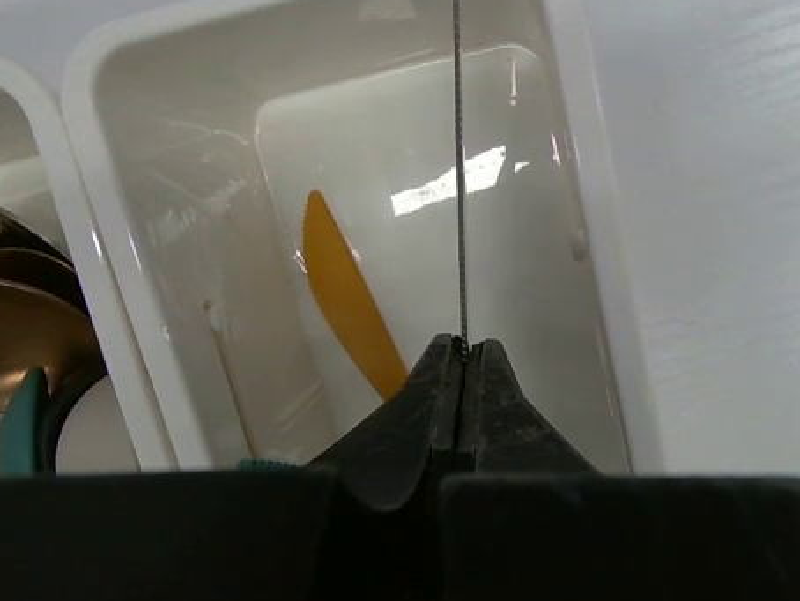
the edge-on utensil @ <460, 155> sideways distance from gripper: Left: 0.004 m
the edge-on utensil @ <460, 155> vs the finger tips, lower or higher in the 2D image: Higher
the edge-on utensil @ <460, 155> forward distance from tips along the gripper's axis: 0.055 m
